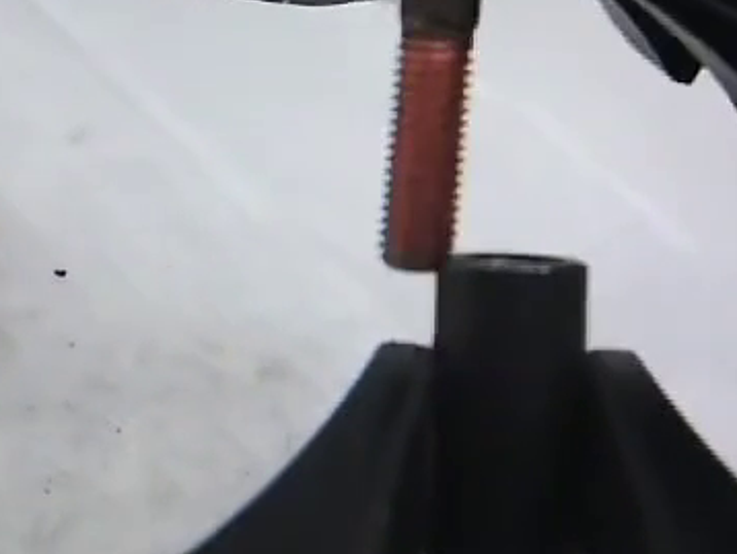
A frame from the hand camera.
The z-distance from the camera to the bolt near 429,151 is 107 mm.
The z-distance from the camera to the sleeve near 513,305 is 108 mm.
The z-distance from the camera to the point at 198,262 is 427 mm.
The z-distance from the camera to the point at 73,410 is 334 mm.
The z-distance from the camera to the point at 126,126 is 487 mm.
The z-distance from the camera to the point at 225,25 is 645 mm.
